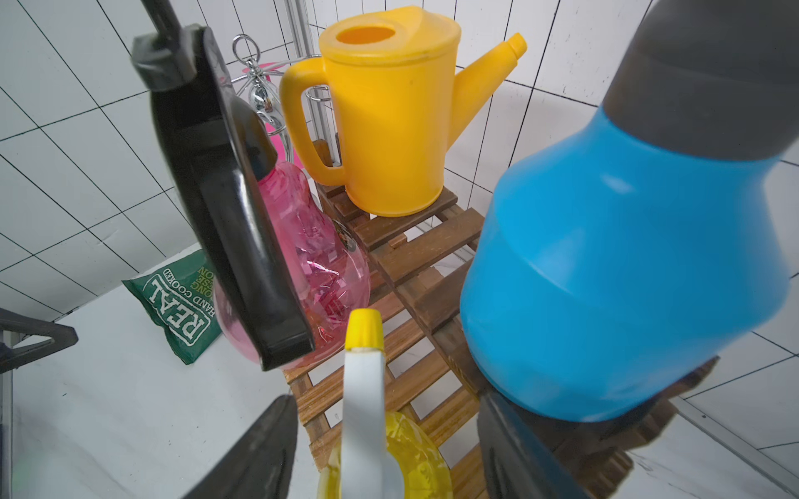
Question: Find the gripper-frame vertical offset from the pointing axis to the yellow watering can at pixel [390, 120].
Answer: 7.7 cm up.

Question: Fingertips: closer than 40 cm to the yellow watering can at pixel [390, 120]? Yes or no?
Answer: Yes.

